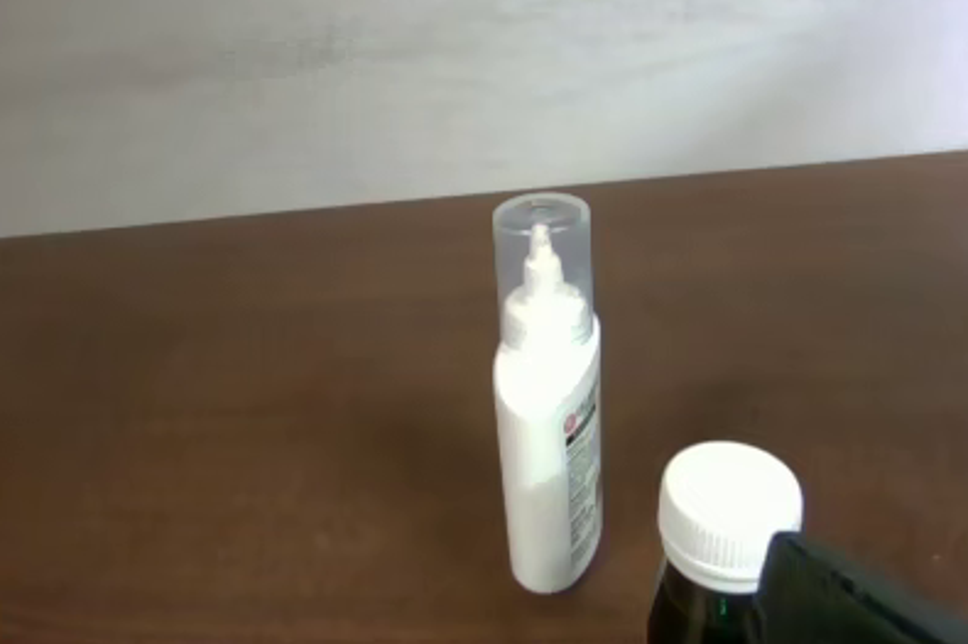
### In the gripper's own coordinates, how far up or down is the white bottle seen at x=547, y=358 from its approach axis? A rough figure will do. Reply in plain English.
The up/down offset of the white bottle seen at x=547, y=358 from the tool axis, in the gripper's frame, is 53 mm down.

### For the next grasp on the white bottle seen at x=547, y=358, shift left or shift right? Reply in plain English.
Measured against the claw, the white bottle seen at x=547, y=358 lies right.

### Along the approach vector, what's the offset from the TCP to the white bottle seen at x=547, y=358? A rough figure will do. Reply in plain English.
To be level with the white bottle seen at x=547, y=358, the gripper must still advance 142 mm.

